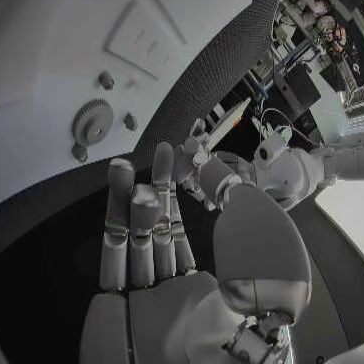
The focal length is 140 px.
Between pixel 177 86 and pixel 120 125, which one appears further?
pixel 177 86

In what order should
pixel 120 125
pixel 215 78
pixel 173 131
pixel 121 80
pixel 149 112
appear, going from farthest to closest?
pixel 173 131
pixel 215 78
pixel 149 112
pixel 120 125
pixel 121 80

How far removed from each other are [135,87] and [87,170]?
0.157 m

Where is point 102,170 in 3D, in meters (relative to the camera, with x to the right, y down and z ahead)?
(-0.185, -0.024, 0.284)

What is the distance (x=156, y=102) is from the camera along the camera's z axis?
26.3 cm

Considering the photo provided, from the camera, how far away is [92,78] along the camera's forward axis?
0.391 ft

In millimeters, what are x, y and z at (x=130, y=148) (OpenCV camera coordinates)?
(-127, -67, 319)

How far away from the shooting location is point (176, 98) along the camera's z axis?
31.3 centimetres

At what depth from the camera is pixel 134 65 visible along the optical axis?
153 millimetres

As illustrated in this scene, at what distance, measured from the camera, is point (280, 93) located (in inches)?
33.71

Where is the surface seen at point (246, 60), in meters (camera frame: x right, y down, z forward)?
(0.222, -0.363, 0.383)

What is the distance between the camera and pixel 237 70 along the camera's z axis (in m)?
0.415

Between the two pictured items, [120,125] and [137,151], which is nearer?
[120,125]

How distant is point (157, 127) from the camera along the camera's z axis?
1.178ft

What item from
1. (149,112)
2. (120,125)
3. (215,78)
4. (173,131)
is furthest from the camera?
(173,131)

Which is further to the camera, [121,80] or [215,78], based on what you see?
[215,78]

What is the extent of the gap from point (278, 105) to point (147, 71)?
1.197m

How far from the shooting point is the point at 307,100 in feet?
2.268

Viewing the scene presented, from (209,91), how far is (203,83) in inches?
3.40

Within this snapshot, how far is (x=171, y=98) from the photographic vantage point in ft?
0.970

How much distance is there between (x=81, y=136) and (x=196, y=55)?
22.9cm

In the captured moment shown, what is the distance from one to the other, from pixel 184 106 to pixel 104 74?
28.2 cm

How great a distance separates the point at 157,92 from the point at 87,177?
198 mm
